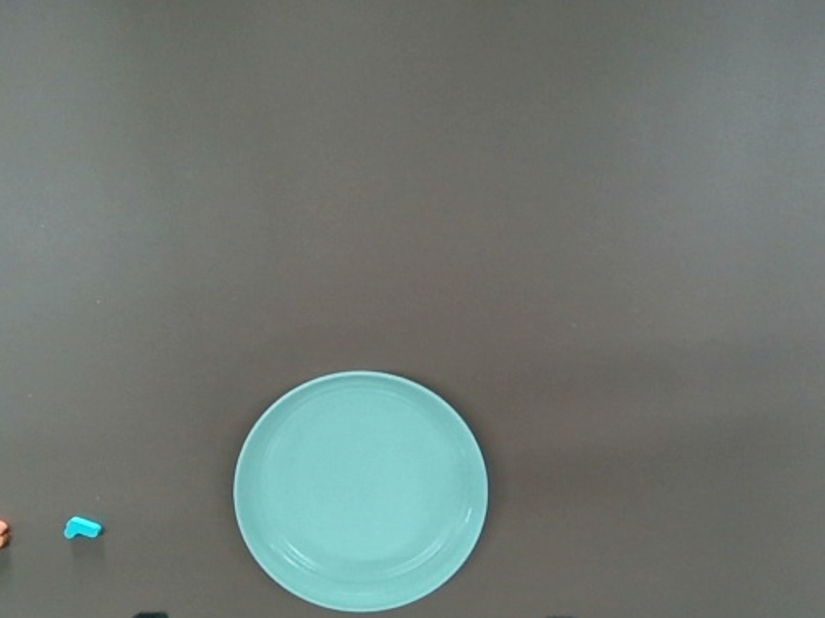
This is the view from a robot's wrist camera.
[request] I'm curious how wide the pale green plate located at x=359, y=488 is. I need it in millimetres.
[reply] About 198 mm
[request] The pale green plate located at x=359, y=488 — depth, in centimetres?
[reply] About 52.2 cm
